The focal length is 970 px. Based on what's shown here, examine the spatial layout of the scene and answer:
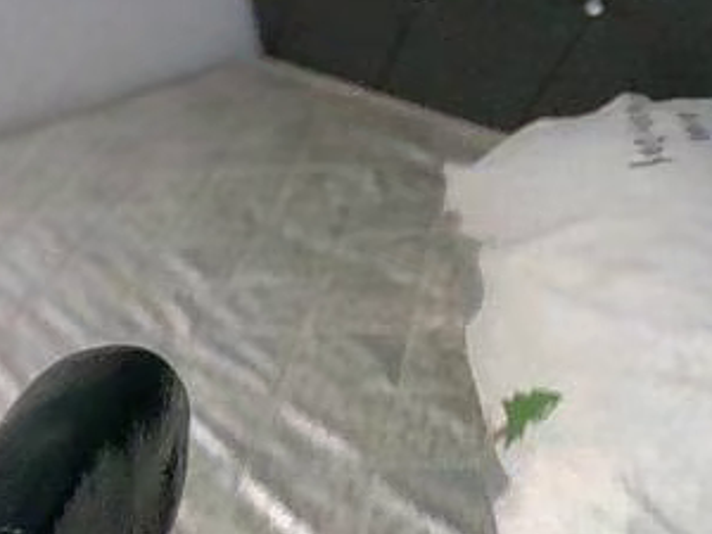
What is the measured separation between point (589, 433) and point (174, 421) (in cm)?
42.5

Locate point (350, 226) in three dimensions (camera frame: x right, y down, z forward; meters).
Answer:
(-0.005, -0.039, 1.001)

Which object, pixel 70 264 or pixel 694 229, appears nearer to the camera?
pixel 694 229

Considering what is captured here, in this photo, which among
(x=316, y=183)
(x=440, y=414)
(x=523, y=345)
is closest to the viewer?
(x=523, y=345)

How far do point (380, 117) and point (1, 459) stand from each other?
120.5cm

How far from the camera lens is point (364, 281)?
90.0 centimetres

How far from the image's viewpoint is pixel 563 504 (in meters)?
0.476

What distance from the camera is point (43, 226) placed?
1.075 meters

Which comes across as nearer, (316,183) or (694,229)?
(694,229)

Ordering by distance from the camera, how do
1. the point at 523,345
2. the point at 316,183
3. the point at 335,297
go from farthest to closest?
the point at 316,183 → the point at 335,297 → the point at 523,345

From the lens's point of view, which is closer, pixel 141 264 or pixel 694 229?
pixel 694 229

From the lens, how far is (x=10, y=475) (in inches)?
2.95

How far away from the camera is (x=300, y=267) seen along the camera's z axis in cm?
93.5

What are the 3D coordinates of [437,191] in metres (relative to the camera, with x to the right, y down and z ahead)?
(0.090, -0.080, 1.054)

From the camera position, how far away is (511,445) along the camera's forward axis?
53.2 centimetres

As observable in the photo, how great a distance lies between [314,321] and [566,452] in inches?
15.26

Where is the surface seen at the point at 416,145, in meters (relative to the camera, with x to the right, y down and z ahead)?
(0.074, -0.142, 1.174)

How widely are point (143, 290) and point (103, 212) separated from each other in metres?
0.202

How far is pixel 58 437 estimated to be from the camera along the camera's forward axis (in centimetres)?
8.1

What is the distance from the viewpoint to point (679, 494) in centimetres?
45.1

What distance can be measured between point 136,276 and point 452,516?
0.461m

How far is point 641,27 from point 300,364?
492 millimetres

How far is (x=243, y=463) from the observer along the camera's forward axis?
2.259 feet
